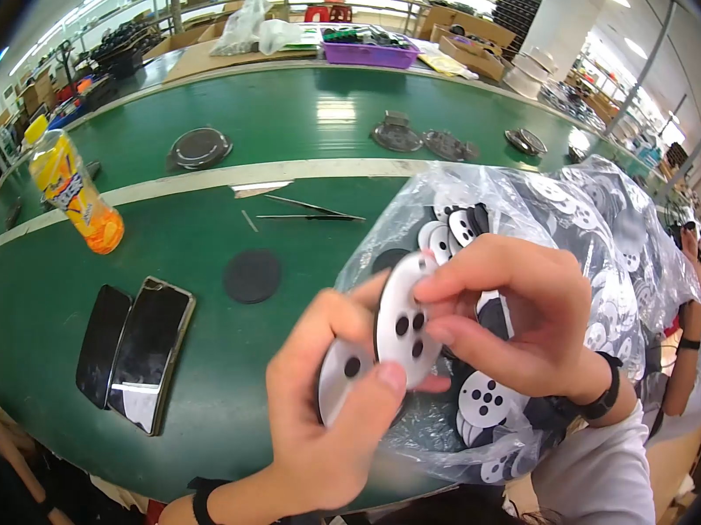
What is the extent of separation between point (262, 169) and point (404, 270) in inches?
12.21

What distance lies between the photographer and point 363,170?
0.37m

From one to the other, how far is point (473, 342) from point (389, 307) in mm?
39

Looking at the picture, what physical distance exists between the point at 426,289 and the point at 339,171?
0.954 ft

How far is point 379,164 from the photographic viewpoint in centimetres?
37.6

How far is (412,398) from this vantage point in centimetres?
22.8

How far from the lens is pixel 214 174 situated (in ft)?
1.11

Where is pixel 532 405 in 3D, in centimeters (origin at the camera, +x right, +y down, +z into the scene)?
(16.8, 13.6, 18.3)

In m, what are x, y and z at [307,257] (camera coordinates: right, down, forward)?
(-0.045, -0.005, 0.280)

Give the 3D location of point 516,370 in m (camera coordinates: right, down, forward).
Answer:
(0.074, 0.049, 0.098)

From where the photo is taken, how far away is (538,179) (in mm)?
325

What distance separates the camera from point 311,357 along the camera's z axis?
3.89 inches

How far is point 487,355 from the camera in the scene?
3.93 inches

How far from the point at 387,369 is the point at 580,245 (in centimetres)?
34.8

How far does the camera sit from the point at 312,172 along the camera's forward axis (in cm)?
35.6

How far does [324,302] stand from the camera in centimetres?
10.3
